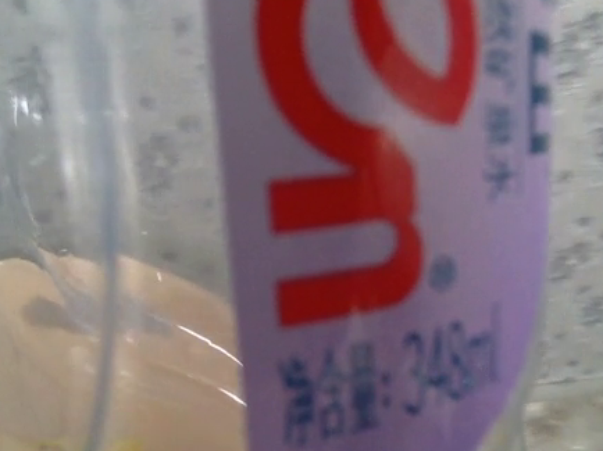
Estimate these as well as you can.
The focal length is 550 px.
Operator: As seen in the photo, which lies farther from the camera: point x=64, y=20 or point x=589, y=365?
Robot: Point x=589, y=365.
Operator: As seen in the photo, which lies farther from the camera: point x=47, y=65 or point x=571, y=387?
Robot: Point x=571, y=387.
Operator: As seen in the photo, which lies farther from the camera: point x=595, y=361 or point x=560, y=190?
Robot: Point x=595, y=361.
